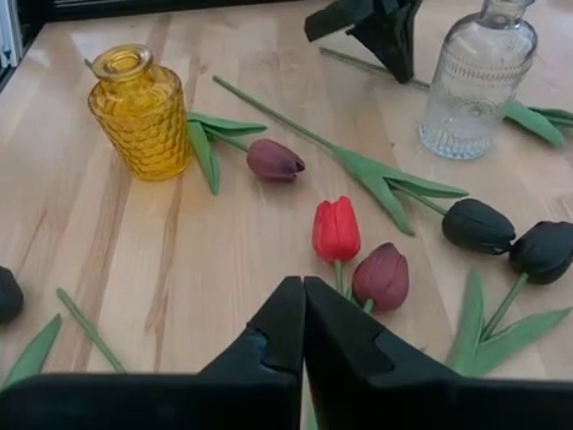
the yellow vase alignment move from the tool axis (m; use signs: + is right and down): [-0.11, -0.04]
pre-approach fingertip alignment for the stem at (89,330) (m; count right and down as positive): [-0.13, 0.10]
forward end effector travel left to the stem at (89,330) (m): 0.13
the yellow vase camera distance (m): 0.29
